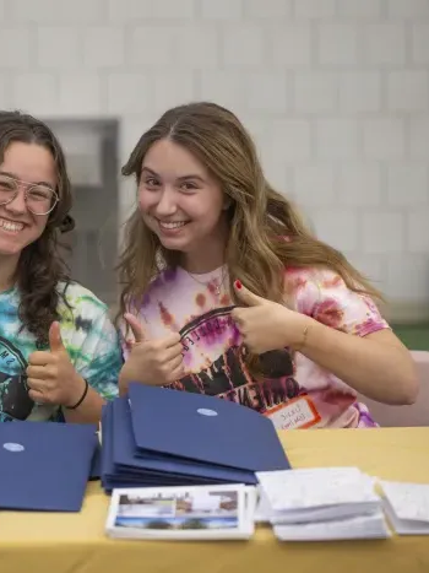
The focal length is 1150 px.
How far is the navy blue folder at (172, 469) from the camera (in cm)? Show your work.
Edges: (102, 480), (253, 472)
Physical size ≈ 21.3 cm
Size in the image = √((253 − 102)² + (480 − 472)²) = 151 px
Depth = focal length × physical size ÷ size in the image = 1150 × 21.3 ÷ 151 = 162.2 cm
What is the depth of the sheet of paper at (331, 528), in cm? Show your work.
Edges: (273, 532), (386, 524)
Physical size ≈ 14.3 cm
Size in the image = √((386 − 273)² + (532 − 524)²) = 113 px
Depth = focal length × physical size ÷ size in the image = 1150 × 14.3 ÷ 113 = 145.5 cm
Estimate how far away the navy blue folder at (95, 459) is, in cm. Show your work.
Edges: (98, 443), (93, 480)
Physical size ≈ 5.6 cm
Size in the image = √((98 − 93)² + (480 − 443)²) = 37 px
Depth = focal length × physical size ÷ size in the image = 1150 × 5.6 ÷ 37 = 174.1 cm
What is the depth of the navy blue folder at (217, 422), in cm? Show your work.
Edges: (130, 413), (281, 444)
Physical size ≈ 23.1 cm
Size in the image = √((281 − 130)² + (444 − 413)²) = 154 px
Depth = focal length × physical size ÷ size in the image = 1150 × 23.1 ÷ 154 = 172.5 cm
